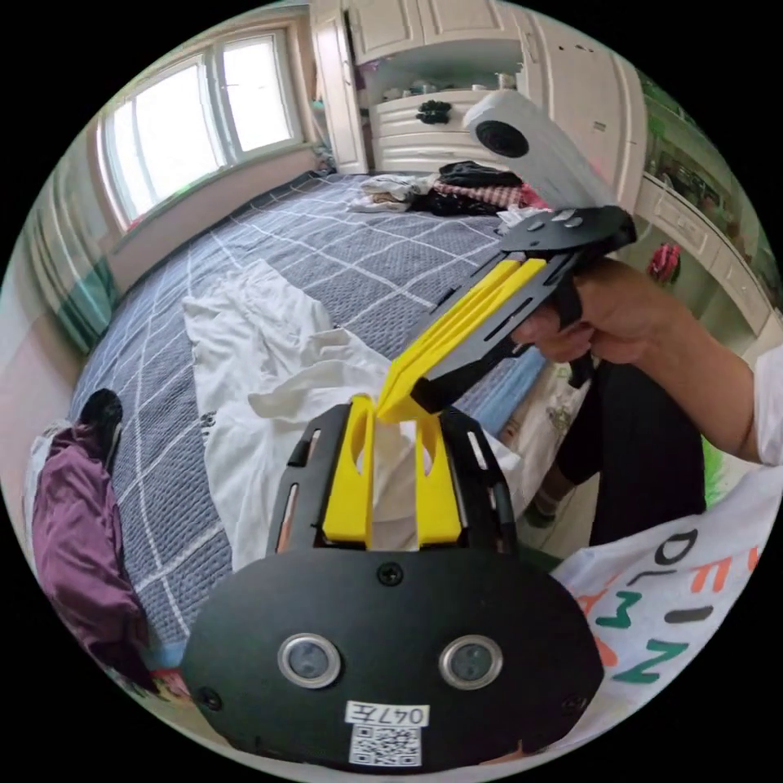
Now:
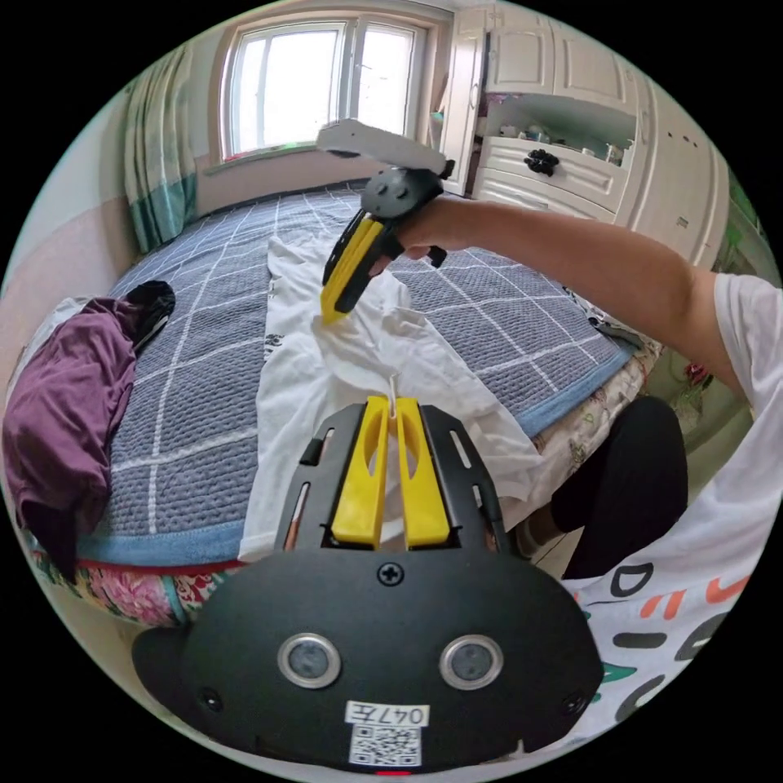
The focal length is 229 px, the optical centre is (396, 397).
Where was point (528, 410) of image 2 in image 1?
[489, 397]
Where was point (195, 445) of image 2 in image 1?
[184, 550]
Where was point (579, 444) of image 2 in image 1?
[559, 408]
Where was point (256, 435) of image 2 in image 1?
[224, 529]
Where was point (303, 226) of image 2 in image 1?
[214, 269]
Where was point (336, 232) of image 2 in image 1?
[246, 264]
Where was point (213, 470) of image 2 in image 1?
[206, 569]
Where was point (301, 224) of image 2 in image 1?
[212, 268]
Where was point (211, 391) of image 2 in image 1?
[175, 493]
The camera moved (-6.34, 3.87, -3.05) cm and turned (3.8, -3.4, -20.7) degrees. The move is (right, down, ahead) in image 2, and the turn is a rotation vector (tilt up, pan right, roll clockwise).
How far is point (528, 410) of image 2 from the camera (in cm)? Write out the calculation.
Match in image 1: (489, 397)
Lens distortion: too large to triangulate
Depth by eye ≈ 27.5 cm
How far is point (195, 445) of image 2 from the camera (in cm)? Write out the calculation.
Match in image 1: (184, 550)
Lens distortion: too large to triangulate
Depth by eye ≈ 19.6 cm
